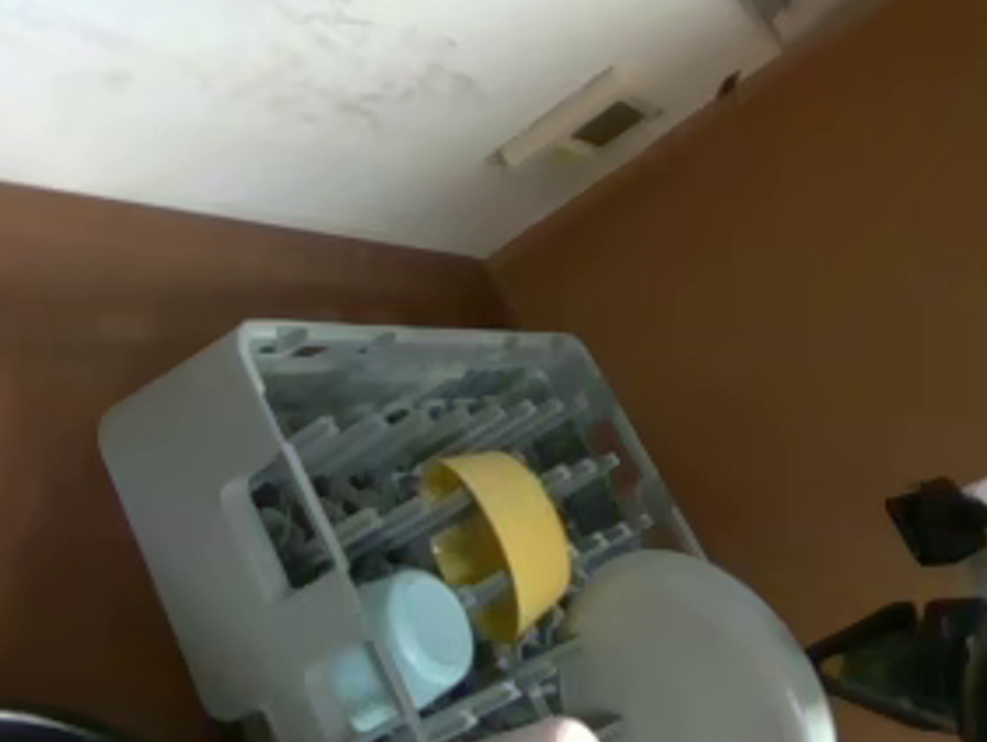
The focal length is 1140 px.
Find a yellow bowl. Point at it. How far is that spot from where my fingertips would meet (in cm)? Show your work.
Where the fingertips would meet: at (406, 668), depth: about 9.5 cm
Yellow bowl: at (512, 544), depth: about 65.4 cm
Forward = object depth - fingertip depth = 65.4 - 9.5 = 55.9 cm
Right of the fingertips: about 5.5 cm
Down from the fingertips: about 12.6 cm
Straight-line distance = sqrt(forward^2 + right^2 + down^2) = sqrt(55.9^2 + 5.5^2 + 12.6^2) = 57.6 cm
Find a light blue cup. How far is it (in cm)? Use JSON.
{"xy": [411, 607], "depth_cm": 54.6}
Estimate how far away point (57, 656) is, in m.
0.500
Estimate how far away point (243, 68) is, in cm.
66.8
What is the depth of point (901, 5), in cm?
102.8
